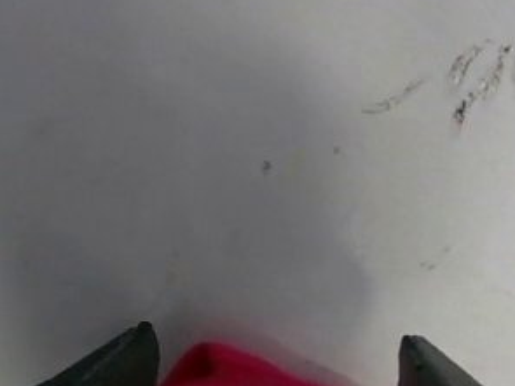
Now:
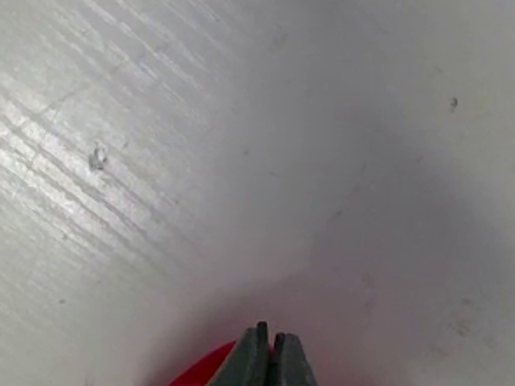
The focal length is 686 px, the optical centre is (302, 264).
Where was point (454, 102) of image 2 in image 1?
[267, 165]
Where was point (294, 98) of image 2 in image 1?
[74, 192]
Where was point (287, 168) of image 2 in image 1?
[81, 271]
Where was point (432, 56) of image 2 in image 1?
[234, 119]
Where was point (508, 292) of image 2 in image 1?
[351, 343]
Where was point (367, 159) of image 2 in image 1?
[177, 243]
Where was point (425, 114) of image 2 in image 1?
[235, 183]
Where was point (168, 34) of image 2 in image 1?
out of view
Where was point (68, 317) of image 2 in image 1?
out of view
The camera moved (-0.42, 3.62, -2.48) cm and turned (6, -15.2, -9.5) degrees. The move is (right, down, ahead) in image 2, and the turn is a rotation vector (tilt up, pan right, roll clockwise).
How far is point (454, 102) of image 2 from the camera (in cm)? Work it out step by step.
Same point in image 1: (267, 165)
Lens distortion: small
Corrected for the turn = (267, 165) rotated by (-6, 15.2, 9.5) degrees = (461, 247)
Parallax in y = 247 - 102 = 145 px
Pixels from centre = 247 - 264 = -17 px
Depth = (focal length · move down - pixels from centre · move ahead) / parallax = (686 · 3.62 - (-17) · (-2.48)) / 145 = (2483.32 - 42.16) / 145 = 2441.16 / 145 = 16.8 cm
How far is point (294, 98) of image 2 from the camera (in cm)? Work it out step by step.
Same point in image 1: (74, 192)
Lens distortion: small
Corrected for the turn = (74, 192) rotated by (-6, 15.2, 9.5) degrees = (272, 246)
Parallax in y = 246 - 98 = 148 px
Pixels from centre = 246 - 264 = -18 px
Depth = (focal length · move down - pixels from centre · move ahead) / parallax = (686 · 3.62 - (-18) · (-2.48)) / 148 = (2483.32 - 44.64) / 148 = 2438.68 / 148 = 16.5 cm
